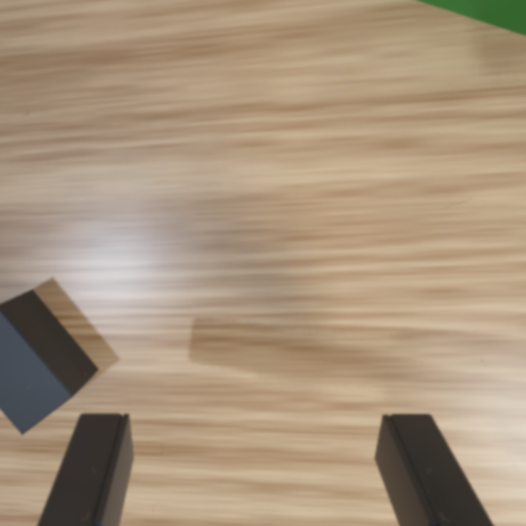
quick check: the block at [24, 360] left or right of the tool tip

Left, that's it.

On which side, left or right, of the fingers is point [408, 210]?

The answer is right.

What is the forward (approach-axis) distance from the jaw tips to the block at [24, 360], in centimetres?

3.6 centimeters ahead.

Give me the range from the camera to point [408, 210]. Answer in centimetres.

About 17.2 centimeters.

